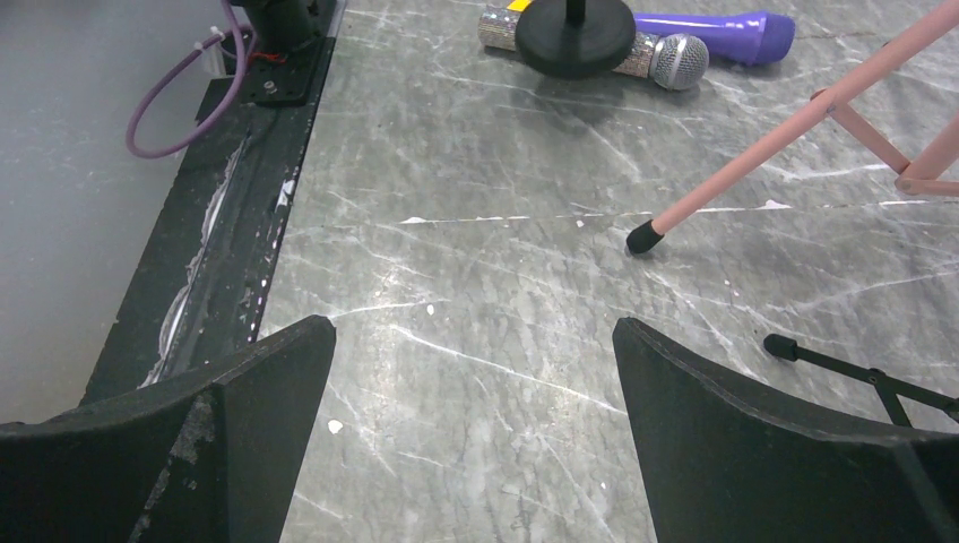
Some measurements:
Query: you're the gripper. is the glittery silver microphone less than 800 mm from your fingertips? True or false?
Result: true
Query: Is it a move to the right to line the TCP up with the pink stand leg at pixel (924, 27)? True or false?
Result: true
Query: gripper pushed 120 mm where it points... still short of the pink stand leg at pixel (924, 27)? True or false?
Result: true
